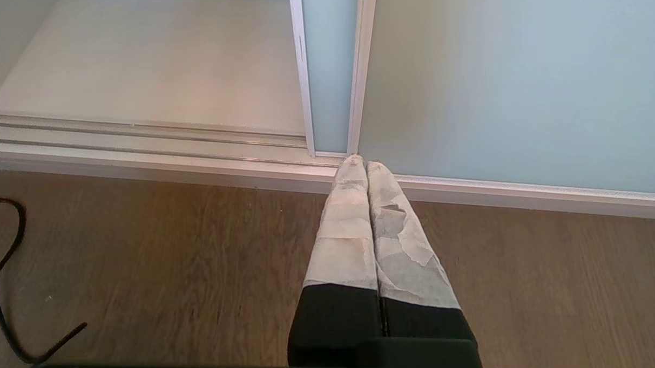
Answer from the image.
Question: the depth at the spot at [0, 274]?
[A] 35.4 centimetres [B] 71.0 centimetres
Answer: [B]

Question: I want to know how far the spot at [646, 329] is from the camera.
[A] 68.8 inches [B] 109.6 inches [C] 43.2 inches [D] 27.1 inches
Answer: [D]

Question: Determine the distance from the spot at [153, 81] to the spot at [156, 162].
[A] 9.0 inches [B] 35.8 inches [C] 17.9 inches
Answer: [A]

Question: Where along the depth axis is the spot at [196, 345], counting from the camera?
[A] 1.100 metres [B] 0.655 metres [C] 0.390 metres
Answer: [B]

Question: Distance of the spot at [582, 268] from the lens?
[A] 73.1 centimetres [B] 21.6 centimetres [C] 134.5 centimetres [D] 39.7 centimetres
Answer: [A]

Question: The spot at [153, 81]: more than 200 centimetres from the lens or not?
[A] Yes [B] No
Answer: [B]

